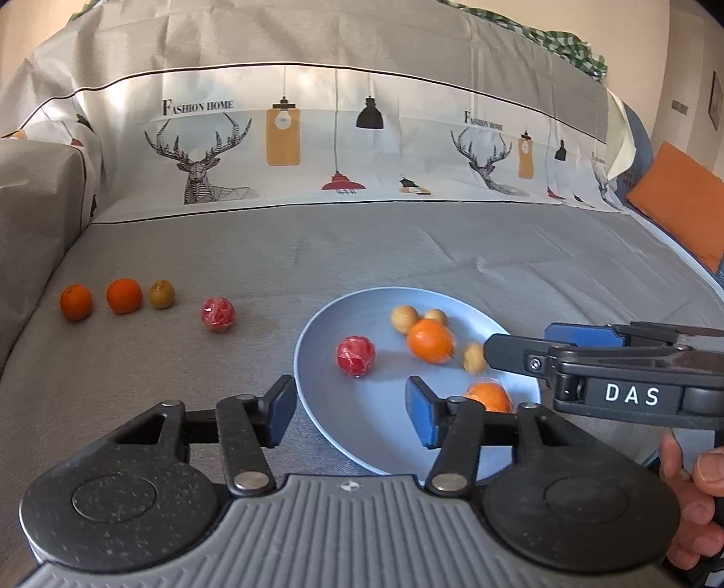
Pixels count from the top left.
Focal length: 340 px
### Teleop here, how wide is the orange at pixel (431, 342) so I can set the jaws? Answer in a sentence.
The real-world width of the orange at pixel (431, 342) is close to 4.2 cm.

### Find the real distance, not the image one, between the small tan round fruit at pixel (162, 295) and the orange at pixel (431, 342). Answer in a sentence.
The segment joining the small tan round fruit at pixel (162, 295) and the orange at pixel (431, 342) has a length of 24.8 cm.

